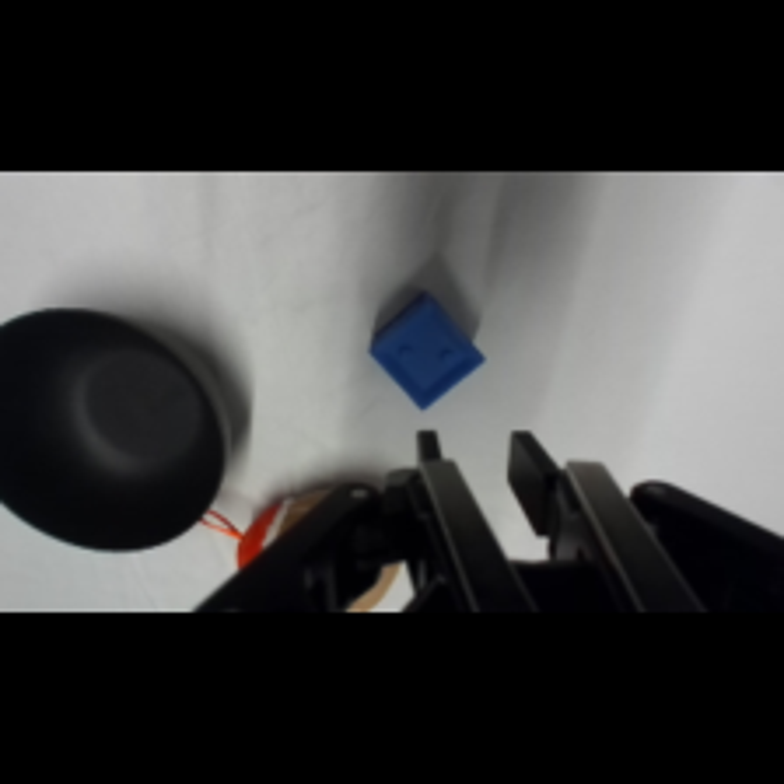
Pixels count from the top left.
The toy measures 0.050 m across.
